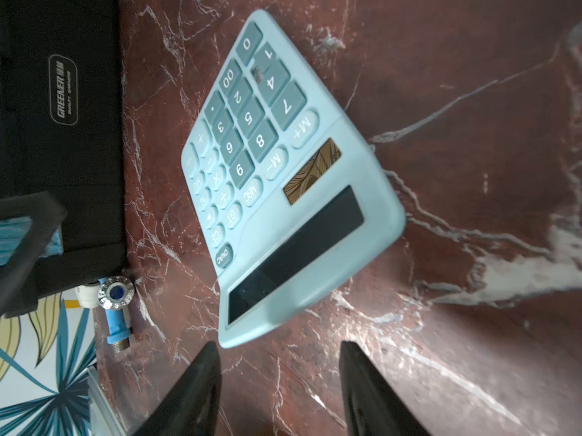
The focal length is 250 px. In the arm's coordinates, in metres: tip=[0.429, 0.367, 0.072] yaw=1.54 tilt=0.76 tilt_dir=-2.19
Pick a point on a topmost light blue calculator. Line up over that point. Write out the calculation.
Topmost light blue calculator: pixel (301, 212)
Going straight down, the gripper lands at: (338, 306)
Error right in the image ≈ -0.005 m
Error up in the image ≈ 0.051 m
Image right, in the arm's axes = (cos(yaw), sin(yaw)) = (cos(1.54), sin(1.54)) = (0.031, 1.000)
Image up, in the arm's axes = (-sin(yaw), cos(yaw)) = (-1.000, 0.031)
Move = error right × image right + error up × image up = -0.005 × (0.031, 1.000) + 0.051 × (-1.000, 0.031) = (-0.051, -0.003) m
New position = tip + move = (0.429, 0.367) + (-0.051, -0.003) = (0.378, 0.364) m
Distance to move = √((-0.051)² + (-0.003)²) = 0.051 m
Already lined up (within 0.02 m)? 0.051 ≥ 0.02, so no
